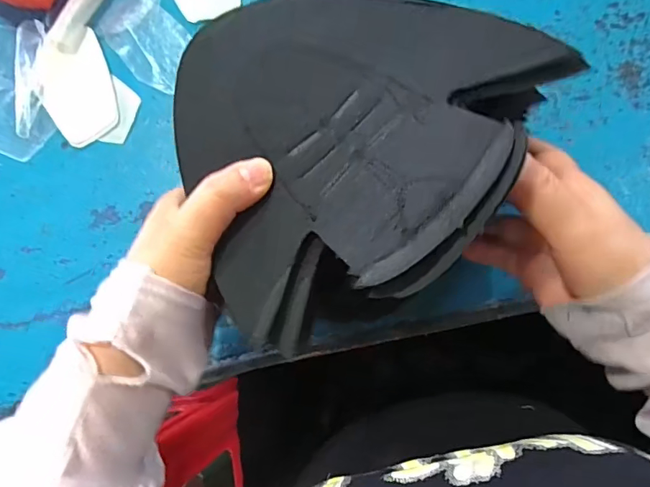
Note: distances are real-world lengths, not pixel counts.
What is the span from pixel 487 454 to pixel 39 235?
357mm

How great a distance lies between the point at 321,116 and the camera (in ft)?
0.83

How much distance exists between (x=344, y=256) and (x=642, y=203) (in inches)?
9.47

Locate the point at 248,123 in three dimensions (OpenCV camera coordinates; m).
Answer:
(-0.040, -0.063, 0.256)

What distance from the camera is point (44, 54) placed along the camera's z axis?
1.288ft

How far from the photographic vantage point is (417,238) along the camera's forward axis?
20.2cm

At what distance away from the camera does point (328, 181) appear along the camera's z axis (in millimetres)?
241

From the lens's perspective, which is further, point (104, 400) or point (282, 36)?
point (282, 36)

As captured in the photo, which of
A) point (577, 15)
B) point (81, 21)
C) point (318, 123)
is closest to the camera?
point (318, 123)

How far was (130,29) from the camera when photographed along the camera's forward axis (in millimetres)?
399

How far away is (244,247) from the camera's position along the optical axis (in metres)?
0.24

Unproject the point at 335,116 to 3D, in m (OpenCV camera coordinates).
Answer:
(0.006, -0.066, 0.251)

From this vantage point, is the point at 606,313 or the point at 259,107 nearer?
the point at 606,313

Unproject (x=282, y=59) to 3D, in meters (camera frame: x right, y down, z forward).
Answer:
(-0.023, -0.100, 0.266)

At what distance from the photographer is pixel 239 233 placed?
9.64 inches

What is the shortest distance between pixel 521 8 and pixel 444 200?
0.25 meters

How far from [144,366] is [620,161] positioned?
0.33 metres

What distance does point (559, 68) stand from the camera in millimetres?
228

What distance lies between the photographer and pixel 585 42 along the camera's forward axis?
0.35 meters

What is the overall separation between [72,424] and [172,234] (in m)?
0.10

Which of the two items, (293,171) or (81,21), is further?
(81,21)

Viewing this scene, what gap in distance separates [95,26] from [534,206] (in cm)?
37.0

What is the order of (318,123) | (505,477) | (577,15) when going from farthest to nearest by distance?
(577,15) → (318,123) → (505,477)
